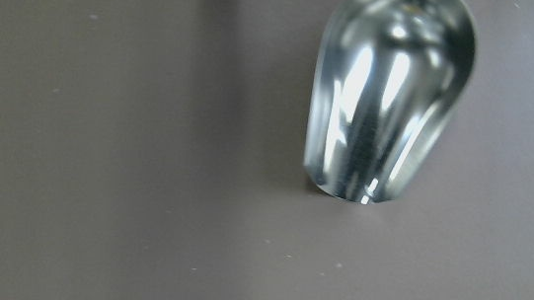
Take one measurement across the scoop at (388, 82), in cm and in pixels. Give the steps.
Physical size ≈ 9.5 cm
Edge pixels: (316, 67), (457, 97)
Apparent size = √((457 − 316)² + (97 − 67)²) = 144 px
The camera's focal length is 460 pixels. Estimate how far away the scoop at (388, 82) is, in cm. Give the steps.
Distance from the camera = focal length × physical size / apparent size = 460 × 9.5 / 144 = 30.3 cm
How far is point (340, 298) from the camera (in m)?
0.33
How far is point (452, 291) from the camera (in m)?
0.33
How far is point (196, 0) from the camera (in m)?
0.32
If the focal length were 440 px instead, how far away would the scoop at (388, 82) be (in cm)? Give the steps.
Distance from the camera = focal length × physical size / apparent size = 440 × 9.5 / 144 = 29.0 cm
